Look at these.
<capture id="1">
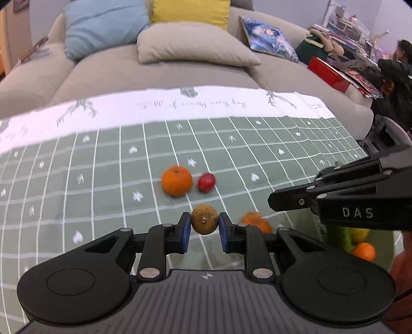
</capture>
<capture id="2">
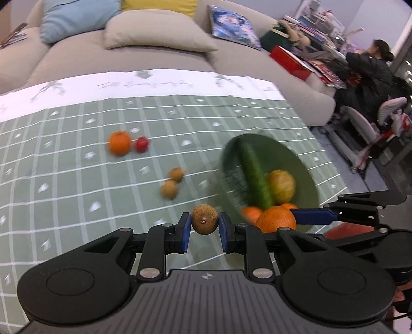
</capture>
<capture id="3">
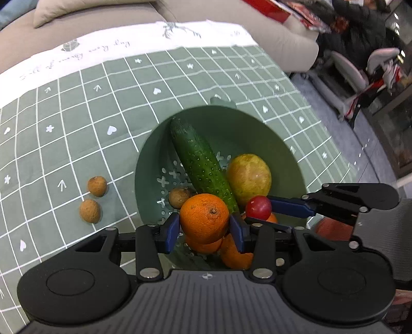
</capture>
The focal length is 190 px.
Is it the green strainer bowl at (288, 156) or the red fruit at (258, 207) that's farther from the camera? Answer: green strainer bowl
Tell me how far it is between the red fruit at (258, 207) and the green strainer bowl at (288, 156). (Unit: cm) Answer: 9.3
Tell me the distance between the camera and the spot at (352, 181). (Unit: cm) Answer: 39.7
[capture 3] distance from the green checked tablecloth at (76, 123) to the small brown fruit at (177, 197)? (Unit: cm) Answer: 19.2
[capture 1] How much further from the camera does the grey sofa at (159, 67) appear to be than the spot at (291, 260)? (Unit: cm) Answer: 47.8
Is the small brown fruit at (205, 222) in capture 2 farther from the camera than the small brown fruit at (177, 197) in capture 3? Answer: No.
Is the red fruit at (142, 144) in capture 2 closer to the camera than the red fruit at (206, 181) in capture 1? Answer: No.
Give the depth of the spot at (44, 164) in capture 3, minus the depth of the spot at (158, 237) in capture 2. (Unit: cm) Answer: 10.6
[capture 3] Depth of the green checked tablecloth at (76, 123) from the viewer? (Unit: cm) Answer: 23.5
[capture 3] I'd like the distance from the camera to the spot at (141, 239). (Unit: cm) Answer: 8.5
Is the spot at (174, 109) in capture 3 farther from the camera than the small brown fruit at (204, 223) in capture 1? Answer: Yes.
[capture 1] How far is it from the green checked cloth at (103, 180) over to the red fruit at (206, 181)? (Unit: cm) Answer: 16.1
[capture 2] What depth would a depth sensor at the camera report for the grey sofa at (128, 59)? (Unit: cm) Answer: 52.9
